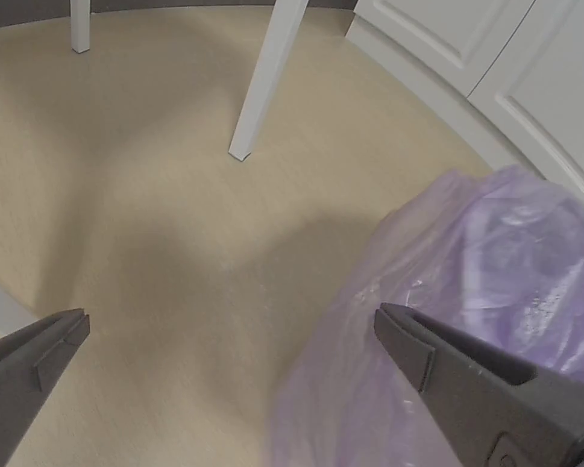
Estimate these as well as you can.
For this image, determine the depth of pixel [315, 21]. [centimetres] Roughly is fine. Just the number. 82
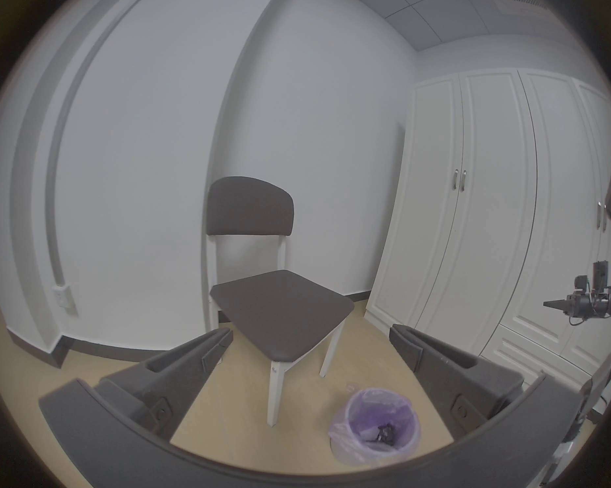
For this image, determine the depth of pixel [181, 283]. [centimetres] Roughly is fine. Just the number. 50
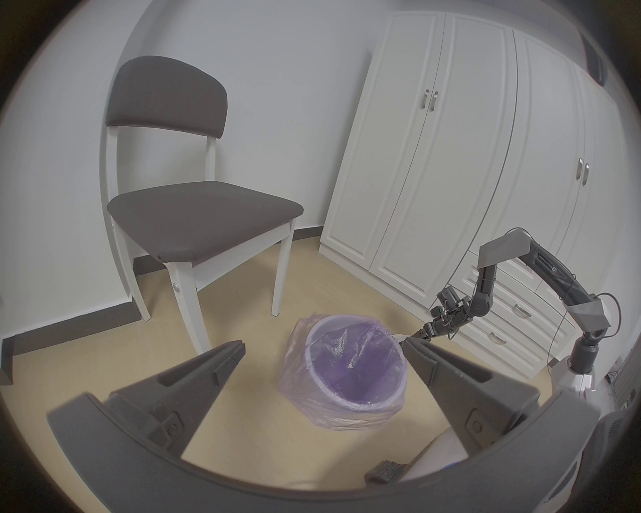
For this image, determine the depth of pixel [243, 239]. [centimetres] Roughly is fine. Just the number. 25
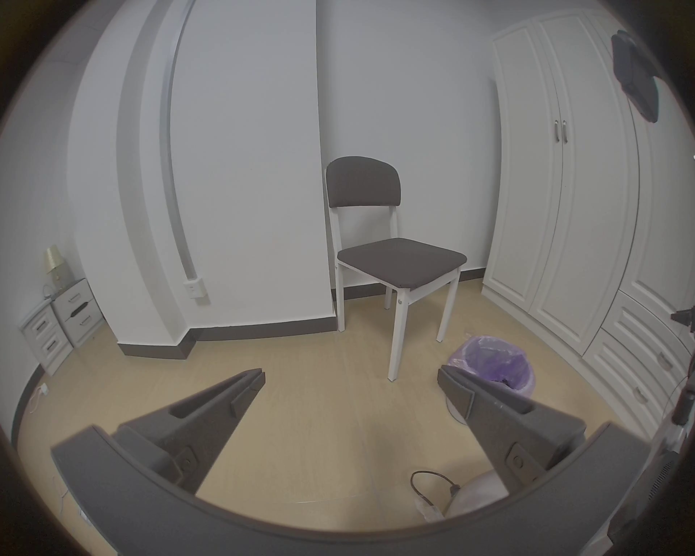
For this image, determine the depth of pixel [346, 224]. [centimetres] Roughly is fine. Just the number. 102
